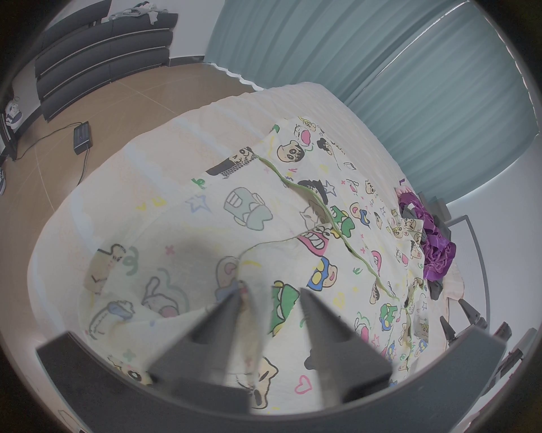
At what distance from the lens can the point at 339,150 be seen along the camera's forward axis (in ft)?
0.960

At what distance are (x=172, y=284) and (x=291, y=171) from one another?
173mm

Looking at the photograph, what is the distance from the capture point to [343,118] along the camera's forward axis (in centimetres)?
53.7

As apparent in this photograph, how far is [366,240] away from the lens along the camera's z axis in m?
0.209

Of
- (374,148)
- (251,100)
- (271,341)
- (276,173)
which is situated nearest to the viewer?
(271,341)

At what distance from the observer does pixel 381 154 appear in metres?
0.628

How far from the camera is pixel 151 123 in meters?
0.555

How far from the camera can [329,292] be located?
139 millimetres

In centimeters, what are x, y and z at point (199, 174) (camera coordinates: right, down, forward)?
(-6.7, -3.9, 12.6)

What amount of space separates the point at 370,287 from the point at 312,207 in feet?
0.480

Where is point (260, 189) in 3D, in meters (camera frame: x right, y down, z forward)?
(-0.010, -0.027, 0.145)

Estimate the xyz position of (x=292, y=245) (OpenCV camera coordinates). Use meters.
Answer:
(0.021, 0.028, 0.135)

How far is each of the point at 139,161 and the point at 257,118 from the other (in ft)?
0.628

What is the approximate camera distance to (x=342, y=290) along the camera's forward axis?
14.7cm

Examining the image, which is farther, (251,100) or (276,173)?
(251,100)

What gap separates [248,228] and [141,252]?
8.6cm

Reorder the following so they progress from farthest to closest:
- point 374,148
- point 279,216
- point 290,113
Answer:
point 374,148 → point 290,113 → point 279,216

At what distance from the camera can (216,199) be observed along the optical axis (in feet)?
0.401

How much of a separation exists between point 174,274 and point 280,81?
173.1cm

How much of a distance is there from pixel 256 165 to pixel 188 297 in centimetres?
14.6

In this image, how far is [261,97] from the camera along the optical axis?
0.272 m

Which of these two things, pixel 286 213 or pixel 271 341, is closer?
pixel 271 341

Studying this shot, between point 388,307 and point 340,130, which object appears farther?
point 340,130
